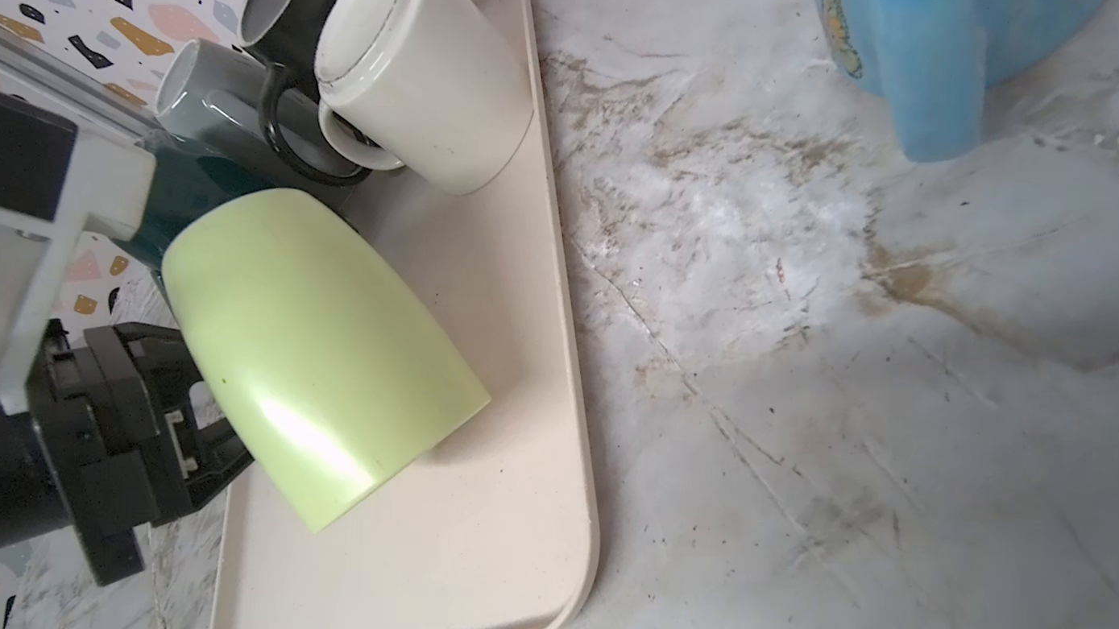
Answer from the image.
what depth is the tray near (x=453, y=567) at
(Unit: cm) Close to 24cm.
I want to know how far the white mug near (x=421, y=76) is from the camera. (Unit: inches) I'd say 10in.
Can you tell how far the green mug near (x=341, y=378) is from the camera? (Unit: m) Its depth is about 0.18m.
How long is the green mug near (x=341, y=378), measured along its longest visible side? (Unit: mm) It's about 112mm long.
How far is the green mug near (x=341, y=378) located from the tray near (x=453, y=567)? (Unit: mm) About 102mm apart.
